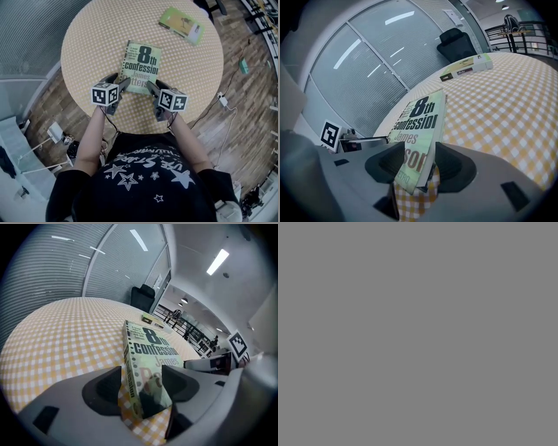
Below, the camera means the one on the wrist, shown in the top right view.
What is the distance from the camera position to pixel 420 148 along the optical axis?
0.336ft

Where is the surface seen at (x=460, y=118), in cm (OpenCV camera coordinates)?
(8.8, 1.8, 13.2)

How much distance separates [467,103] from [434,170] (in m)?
0.16

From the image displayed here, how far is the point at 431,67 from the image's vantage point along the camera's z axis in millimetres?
886

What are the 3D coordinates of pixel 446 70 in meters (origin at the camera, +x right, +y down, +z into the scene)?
(0.154, -0.229, 0.332)

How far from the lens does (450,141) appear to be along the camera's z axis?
0.11 m

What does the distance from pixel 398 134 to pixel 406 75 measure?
0.86 meters

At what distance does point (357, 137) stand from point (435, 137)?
1.40 meters

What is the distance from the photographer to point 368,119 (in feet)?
2.88

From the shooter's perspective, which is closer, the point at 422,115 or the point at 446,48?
the point at 422,115

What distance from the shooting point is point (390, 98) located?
2.894 ft

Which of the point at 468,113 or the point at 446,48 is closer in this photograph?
the point at 468,113

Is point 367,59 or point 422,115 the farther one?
point 367,59

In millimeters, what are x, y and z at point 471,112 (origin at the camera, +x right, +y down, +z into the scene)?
(111, 2, 123)

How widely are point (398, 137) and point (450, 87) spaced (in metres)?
0.25

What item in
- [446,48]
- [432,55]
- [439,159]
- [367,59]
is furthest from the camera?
[432,55]

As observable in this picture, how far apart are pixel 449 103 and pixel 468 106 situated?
2.34 inches

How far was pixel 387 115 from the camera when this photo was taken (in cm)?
58.5

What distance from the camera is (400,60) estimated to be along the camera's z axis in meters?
0.74

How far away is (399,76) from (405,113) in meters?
0.81

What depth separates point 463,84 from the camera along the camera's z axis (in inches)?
7.95

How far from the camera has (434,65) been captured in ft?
2.89

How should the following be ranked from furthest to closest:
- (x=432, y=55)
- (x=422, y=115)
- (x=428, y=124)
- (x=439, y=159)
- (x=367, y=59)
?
(x=432, y=55) → (x=367, y=59) → (x=422, y=115) → (x=428, y=124) → (x=439, y=159)
